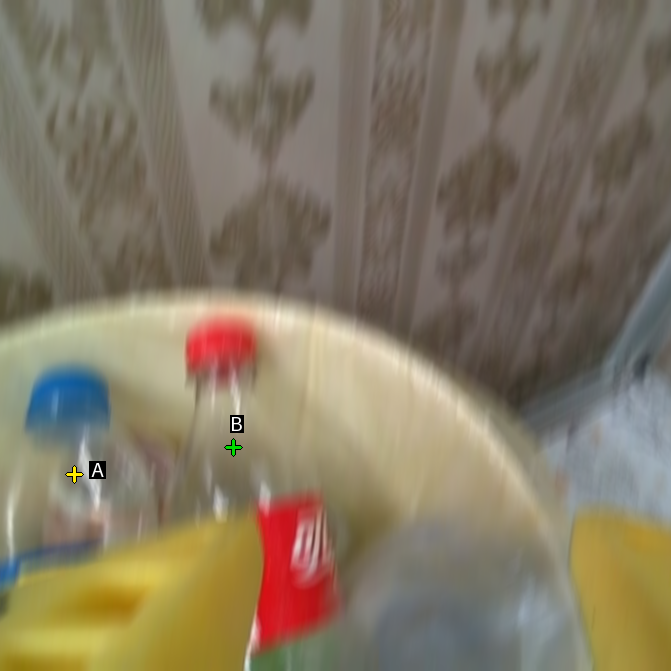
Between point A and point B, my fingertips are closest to point B.
